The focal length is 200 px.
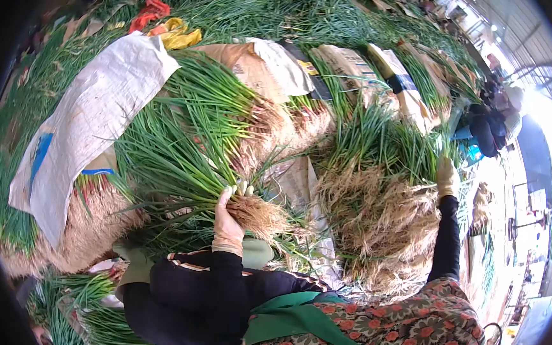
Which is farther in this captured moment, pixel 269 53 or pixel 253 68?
pixel 269 53

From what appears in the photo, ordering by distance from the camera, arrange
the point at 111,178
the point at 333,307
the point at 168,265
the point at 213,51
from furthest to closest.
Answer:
the point at 213,51 > the point at 111,178 > the point at 168,265 > the point at 333,307

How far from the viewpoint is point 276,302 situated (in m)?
0.344

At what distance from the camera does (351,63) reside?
85.4cm

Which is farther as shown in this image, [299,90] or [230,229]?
[299,90]

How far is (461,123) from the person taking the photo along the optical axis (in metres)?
1.207

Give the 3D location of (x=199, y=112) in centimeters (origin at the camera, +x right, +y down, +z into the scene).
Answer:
(-24.6, -19.0, 57.4)

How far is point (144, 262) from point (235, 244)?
15.75 inches

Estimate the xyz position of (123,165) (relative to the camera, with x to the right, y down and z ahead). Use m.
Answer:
(-0.502, -0.026, 0.500)

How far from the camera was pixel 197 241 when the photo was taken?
23.05 inches

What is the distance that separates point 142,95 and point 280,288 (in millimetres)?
690

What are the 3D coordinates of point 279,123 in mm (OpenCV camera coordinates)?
(11, -159, 623)

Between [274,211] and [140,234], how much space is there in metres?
0.560

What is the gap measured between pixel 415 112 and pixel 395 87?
18.4cm

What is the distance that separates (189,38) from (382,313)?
1291mm

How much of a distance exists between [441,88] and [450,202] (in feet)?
4.431

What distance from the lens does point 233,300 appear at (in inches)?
12.53

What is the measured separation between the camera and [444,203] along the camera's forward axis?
349mm

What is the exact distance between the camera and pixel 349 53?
897 mm

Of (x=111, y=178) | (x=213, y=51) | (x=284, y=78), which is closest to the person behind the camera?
(x=111, y=178)

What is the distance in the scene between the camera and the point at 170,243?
1.890 ft

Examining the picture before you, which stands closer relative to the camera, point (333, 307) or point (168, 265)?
point (333, 307)

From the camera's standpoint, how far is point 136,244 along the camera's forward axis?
56.2 cm
